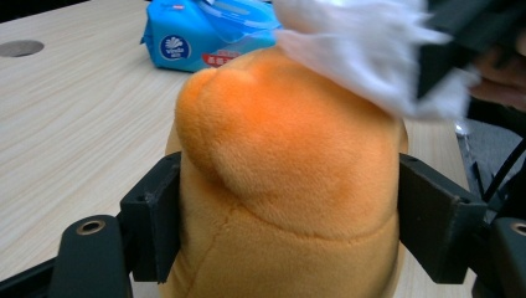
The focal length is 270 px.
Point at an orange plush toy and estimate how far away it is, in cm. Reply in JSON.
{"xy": [285, 180], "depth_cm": 6.3}
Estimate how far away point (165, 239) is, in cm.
7.1
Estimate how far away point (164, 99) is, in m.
0.283
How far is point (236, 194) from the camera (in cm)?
6.6
